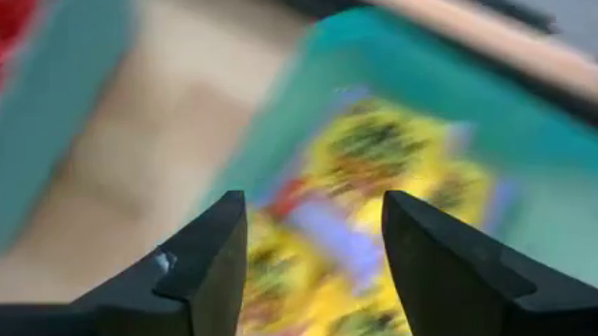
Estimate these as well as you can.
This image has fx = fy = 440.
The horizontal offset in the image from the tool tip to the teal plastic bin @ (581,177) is 96 millimetres right.
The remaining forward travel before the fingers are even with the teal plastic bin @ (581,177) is 47 millimetres.
